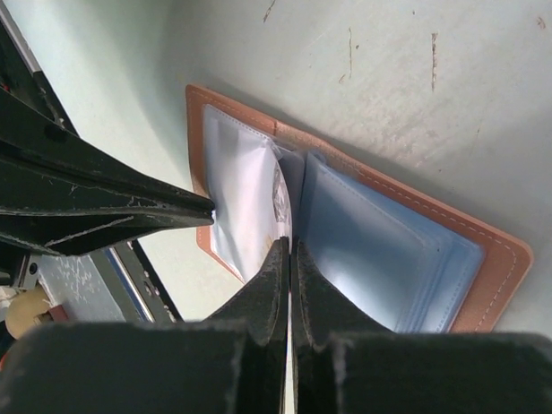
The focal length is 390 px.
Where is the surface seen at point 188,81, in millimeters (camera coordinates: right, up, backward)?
(-44, 63, -195)

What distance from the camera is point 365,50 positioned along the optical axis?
0.400ft

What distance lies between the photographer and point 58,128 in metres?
0.161

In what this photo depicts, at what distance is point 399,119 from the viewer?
0.123 meters

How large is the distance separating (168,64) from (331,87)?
0.342 feet

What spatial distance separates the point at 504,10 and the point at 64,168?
16.2 centimetres

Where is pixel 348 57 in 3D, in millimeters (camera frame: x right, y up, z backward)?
(24, 50, -127)

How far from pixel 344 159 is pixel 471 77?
5.2cm

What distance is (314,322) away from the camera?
0.247 ft

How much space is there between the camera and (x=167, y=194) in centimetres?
18.6

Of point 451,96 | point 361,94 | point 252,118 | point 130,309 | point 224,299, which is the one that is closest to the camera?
point 451,96

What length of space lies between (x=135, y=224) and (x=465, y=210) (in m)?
0.156

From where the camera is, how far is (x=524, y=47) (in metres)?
0.092

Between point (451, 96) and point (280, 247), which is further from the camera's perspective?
point (280, 247)

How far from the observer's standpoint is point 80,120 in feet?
1.046

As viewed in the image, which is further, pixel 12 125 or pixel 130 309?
pixel 130 309

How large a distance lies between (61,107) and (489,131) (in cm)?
35.1

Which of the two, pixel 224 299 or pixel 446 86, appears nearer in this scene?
pixel 446 86

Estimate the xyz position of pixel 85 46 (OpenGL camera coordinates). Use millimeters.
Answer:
(-127, 108, -262)

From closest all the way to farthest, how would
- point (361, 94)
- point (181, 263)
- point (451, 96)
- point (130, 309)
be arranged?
point (451, 96), point (361, 94), point (181, 263), point (130, 309)

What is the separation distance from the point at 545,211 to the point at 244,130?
0.383ft

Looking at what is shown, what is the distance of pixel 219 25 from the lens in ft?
0.541

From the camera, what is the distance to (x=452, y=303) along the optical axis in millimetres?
126
